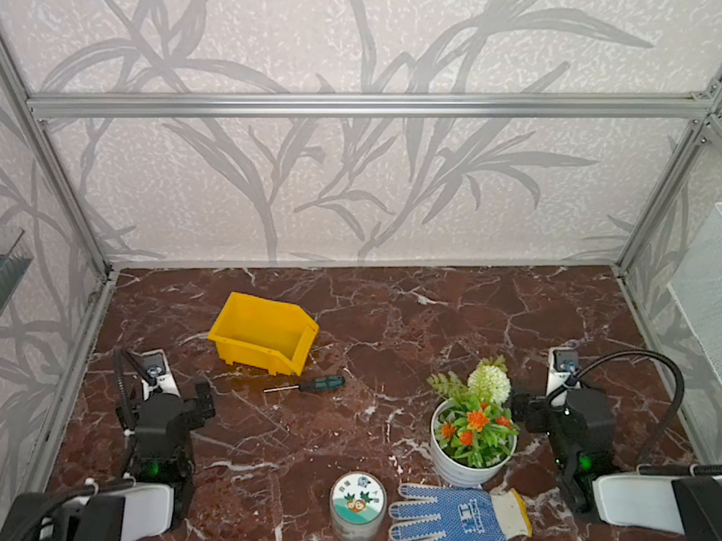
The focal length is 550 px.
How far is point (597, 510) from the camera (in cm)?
67.9
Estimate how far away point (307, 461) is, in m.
0.94
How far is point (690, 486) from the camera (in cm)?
49.4
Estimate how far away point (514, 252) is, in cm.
126.8
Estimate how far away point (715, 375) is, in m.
0.82
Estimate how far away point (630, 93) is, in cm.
97.3
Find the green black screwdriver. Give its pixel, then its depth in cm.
(324, 383), 101.9 cm
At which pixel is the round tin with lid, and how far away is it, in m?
(358, 498), 0.811 m
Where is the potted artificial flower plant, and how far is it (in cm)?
(474, 437), 77.5 cm
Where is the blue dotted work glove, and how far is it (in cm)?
(447, 521), 87.4 cm
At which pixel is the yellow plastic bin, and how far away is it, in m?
(248, 331), 1.092 m
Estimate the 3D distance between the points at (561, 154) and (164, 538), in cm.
99.0
